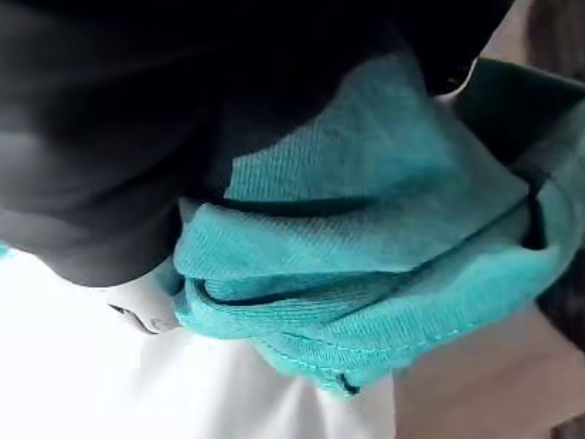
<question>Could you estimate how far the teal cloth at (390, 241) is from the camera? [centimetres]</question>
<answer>7.5</answer>
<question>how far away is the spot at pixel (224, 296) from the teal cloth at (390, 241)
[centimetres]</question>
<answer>3.4</answer>
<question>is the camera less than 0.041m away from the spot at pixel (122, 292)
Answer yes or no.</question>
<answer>No</answer>
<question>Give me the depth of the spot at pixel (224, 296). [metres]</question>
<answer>0.085</answer>
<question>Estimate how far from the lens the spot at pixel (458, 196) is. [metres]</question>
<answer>0.077</answer>
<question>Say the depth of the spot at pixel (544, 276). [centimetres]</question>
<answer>8.2</answer>
